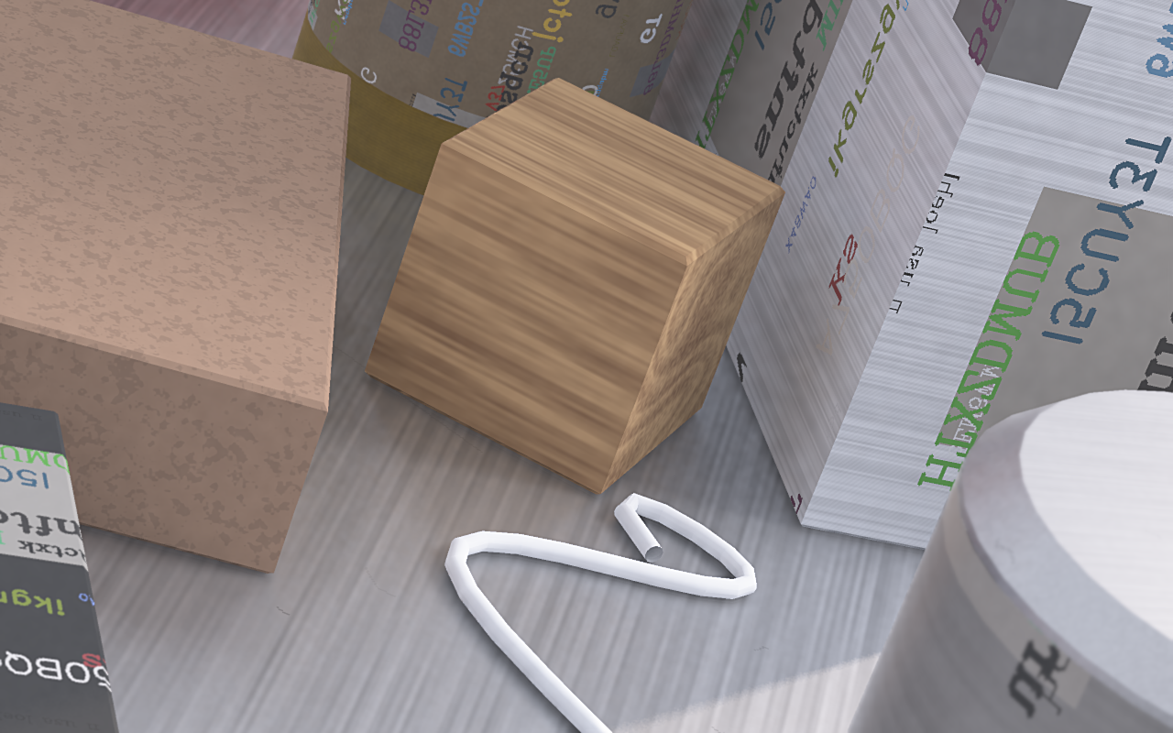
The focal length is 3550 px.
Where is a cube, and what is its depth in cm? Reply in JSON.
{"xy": [572, 281], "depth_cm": 54.1}
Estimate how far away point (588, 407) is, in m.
0.547
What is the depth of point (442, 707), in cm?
48.4
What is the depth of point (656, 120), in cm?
67.3
